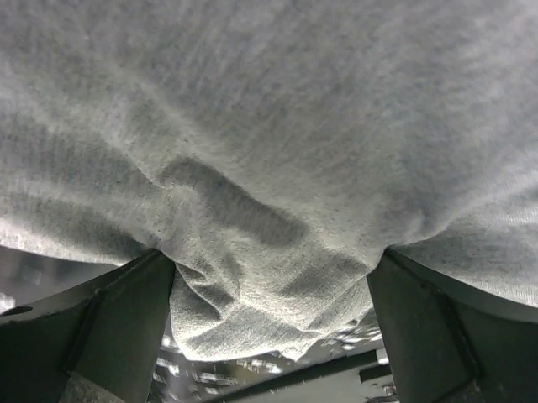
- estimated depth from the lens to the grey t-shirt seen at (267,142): 3.7 inches
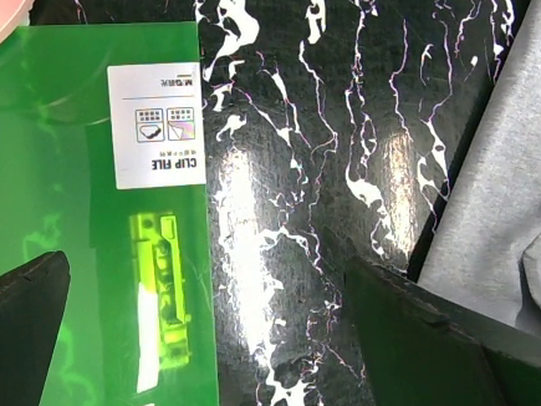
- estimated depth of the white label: 11.0 inches
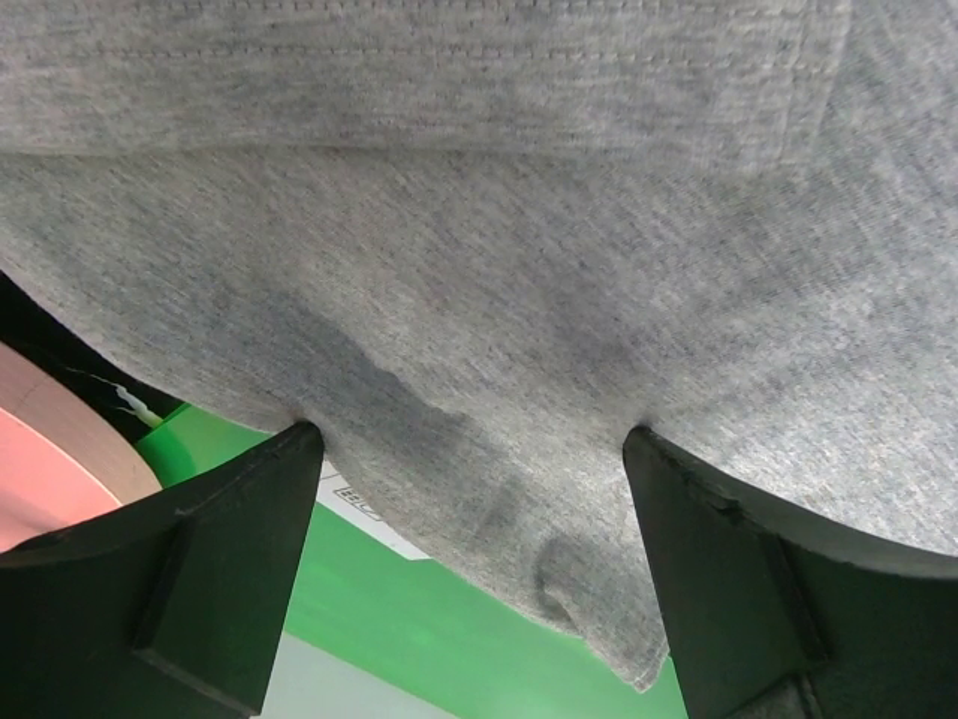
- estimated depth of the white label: 7.2 inches
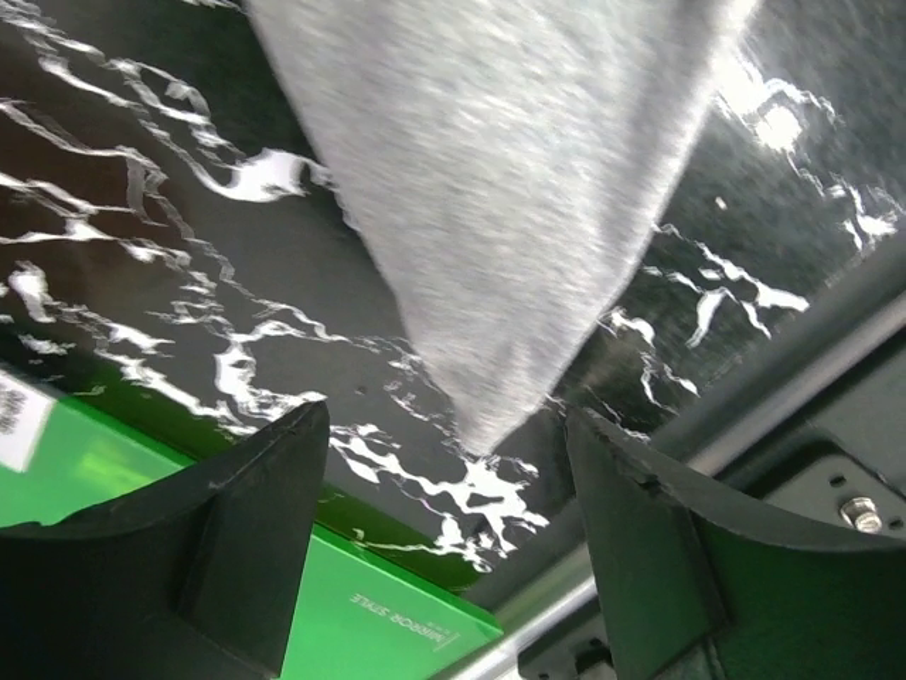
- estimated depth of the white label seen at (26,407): 8.3 inches
